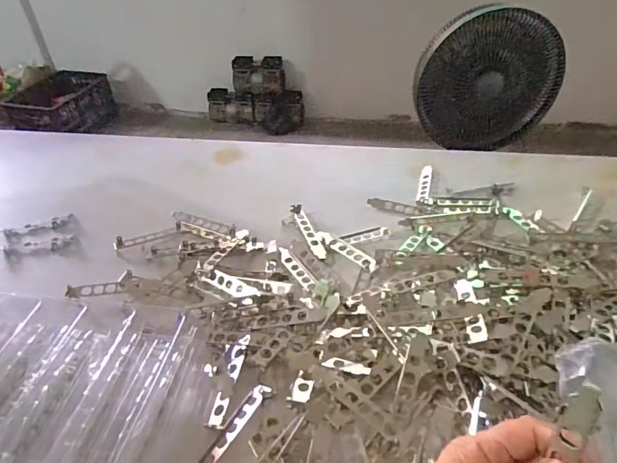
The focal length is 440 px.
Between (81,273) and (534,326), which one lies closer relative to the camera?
(534,326)

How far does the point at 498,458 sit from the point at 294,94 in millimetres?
2734

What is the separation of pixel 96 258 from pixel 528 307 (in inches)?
24.90

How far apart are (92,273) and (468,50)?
3.143ft

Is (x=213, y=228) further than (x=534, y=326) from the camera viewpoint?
Yes

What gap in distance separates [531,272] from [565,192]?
0.830ft

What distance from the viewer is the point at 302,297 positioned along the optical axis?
53.9 centimetres

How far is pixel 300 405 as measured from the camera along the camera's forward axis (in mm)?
435

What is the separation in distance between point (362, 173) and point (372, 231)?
0.178m

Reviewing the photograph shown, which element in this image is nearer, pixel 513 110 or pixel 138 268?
pixel 138 268

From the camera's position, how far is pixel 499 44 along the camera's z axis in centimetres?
105.1

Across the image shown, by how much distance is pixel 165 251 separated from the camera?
657mm

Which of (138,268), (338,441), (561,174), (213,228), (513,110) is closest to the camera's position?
(338,441)

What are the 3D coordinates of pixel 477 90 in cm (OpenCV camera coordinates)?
(42.8, -35.8, 111.4)

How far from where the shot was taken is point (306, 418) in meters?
0.426

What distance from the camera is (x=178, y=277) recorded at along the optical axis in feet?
1.990

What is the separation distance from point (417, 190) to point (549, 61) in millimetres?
590

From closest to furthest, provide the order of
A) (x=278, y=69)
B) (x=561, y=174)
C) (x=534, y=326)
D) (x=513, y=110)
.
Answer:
(x=534, y=326)
(x=561, y=174)
(x=513, y=110)
(x=278, y=69)

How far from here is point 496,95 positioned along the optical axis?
43.82 inches

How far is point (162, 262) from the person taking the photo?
2.135 ft

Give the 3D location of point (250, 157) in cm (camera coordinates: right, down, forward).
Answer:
(-11.8, -15.2, 90.1)

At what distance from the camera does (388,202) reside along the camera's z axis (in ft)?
2.401

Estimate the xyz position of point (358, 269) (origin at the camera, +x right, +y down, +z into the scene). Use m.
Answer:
(0.069, 0.052, 0.603)
